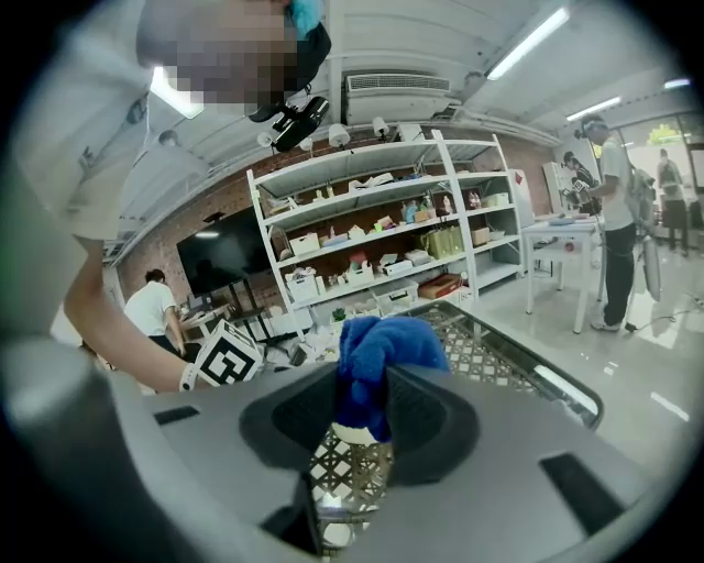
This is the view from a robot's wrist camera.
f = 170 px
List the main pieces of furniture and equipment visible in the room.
White shelves, a black screen, a glass-topped table, a white table, an air conditioning unit, ceiling lights
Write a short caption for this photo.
A gripper holds a blue cloth over a glass-topped table in a bright workspace with white shelves.
i need the depth for the point at (372, 147)
approx. 1.33 metres
Estimate depth: the point near (378, 353).
approx. 0.10 metres
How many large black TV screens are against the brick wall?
One
Could you check which is nearer to the camera, the point at (406, 345) or the point at (339, 298)?
the point at (406, 345)
